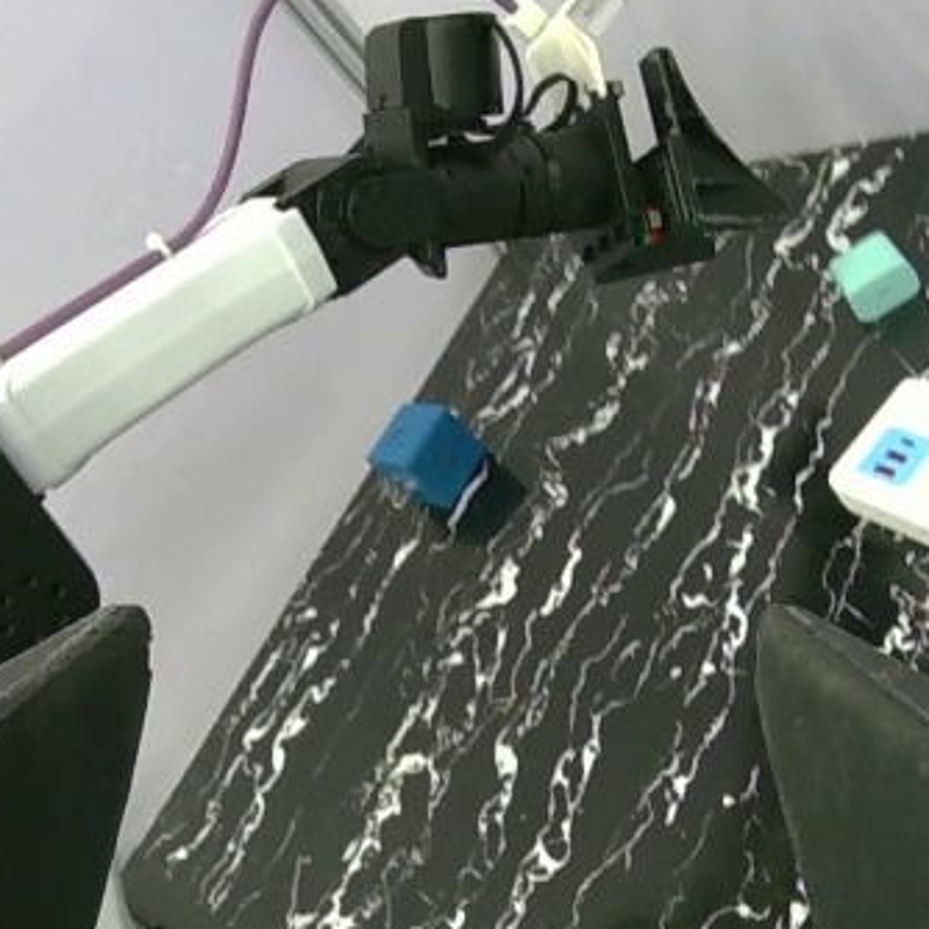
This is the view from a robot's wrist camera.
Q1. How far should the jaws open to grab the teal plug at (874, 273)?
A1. 43 millimeters

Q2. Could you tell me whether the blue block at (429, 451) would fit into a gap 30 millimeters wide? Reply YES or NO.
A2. NO

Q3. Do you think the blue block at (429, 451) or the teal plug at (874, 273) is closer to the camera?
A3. the teal plug

